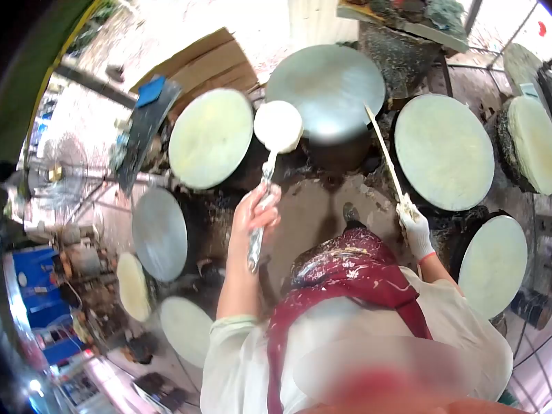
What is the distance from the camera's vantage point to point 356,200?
129.6 centimetres

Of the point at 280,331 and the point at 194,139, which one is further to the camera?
the point at 194,139

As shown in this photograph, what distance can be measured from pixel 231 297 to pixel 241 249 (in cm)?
10.2

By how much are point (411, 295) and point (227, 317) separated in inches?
12.82

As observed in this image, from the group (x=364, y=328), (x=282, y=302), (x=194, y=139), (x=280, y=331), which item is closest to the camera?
(x=364, y=328)

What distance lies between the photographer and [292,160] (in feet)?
4.175

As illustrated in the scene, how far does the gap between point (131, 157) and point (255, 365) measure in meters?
1.006

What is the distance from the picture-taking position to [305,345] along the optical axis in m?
0.199

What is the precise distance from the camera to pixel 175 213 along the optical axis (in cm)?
72.7

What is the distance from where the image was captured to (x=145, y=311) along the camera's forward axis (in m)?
0.847

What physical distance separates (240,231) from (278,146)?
0.185 meters

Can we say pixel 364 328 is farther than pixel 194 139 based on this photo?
No

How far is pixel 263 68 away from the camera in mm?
1593

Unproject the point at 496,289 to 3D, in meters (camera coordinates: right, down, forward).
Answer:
(0.813, 0.295, 0.414)

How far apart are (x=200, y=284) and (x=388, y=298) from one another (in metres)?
0.834

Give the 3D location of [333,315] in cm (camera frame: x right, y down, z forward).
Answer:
(7.1, 13.8, 23.7)

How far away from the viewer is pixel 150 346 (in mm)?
1771

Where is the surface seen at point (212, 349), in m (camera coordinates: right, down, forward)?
(-0.111, 0.230, 0.281)

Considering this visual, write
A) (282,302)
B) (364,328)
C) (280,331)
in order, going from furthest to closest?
(282,302) → (280,331) → (364,328)

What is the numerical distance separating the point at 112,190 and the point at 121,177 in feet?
5.478

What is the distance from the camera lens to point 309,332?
0.219 m

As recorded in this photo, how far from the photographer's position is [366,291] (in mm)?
265
